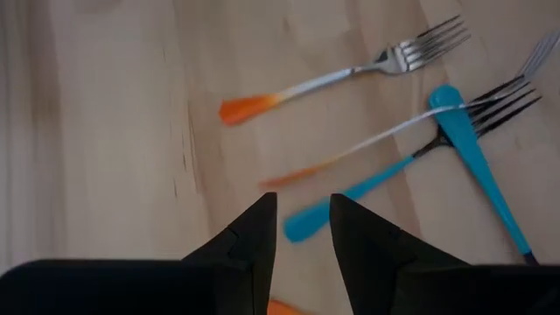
Input: The arm nudges the orange handle at [240, 108] directly toward the dark metal fork at [494, 112]. In which image direction does the orange handle at [240, 108] move, left or right?
a. left
b. right
Output: b. right
Input: Which direction, right or left in the image, do you nudge the dark metal fork at [494, 112] to move it farther from the orange handle at [240, 108]?
a. right
b. left
Output: a. right
